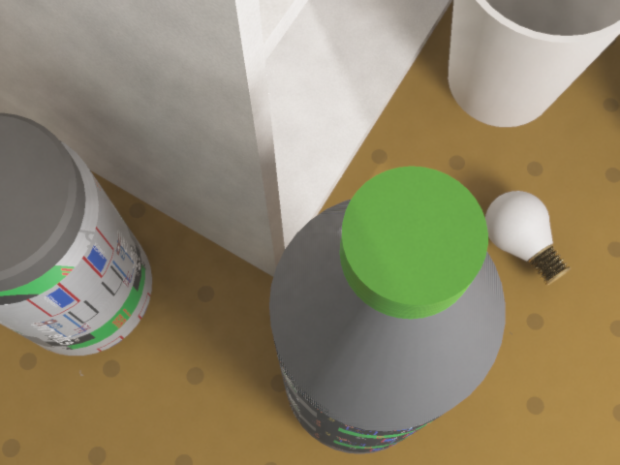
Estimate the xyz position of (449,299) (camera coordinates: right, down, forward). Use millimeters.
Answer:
(28, 14, 163)

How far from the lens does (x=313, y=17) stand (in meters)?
0.41

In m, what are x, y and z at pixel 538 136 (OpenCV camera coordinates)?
(0.114, -0.048, 0.400)

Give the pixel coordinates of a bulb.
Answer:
(525,232)

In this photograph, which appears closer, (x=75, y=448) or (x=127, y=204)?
(x=75, y=448)

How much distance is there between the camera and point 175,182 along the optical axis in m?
0.32

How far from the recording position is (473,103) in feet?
1.27

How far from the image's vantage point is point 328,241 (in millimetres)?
201

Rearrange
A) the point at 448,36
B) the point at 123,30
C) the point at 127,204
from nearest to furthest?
the point at 123,30 → the point at 127,204 → the point at 448,36

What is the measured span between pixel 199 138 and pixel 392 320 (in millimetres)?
106

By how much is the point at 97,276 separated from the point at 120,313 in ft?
0.16

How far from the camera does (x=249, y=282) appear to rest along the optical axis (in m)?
0.38

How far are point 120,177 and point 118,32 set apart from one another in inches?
6.37

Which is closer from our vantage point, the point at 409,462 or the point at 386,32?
the point at 409,462

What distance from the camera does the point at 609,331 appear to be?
36.9 cm

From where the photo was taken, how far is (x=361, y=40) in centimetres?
40.8

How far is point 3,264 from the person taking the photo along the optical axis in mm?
250

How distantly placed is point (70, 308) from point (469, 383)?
0.503 ft
